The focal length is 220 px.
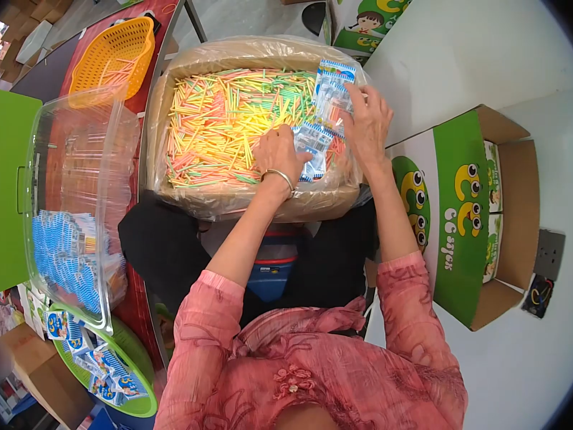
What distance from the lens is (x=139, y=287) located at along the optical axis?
1.301ft

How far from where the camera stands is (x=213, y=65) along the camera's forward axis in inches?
13.91

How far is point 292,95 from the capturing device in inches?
16.68

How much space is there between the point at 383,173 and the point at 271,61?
0.993ft

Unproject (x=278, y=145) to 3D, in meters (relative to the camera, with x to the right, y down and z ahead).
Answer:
(-0.012, -0.115, 0.355)

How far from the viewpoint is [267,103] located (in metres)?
0.43

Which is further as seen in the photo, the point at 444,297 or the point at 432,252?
the point at 432,252

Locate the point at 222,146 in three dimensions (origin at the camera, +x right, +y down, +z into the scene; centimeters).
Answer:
(-12.9, -14.0, 42.6)

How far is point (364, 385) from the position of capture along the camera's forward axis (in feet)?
0.59

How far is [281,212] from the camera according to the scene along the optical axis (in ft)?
1.46

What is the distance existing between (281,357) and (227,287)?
130 millimetres

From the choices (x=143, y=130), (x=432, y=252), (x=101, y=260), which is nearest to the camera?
(x=101, y=260)

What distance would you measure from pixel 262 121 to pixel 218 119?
0.09m

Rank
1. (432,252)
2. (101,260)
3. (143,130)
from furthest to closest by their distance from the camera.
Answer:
(143,130)
(432,252)
(101,260)

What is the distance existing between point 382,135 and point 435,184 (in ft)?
0.40

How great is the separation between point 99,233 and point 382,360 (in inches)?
17.72

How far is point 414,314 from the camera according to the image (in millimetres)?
247

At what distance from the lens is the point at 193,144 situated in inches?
16.04

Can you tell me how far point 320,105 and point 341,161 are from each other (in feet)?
0.41

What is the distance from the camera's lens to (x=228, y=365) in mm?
250

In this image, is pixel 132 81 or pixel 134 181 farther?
pixel 134 181

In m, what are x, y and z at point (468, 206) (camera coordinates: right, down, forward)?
(0.254, -0.012, 0.231)

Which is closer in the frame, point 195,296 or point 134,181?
point 195,296
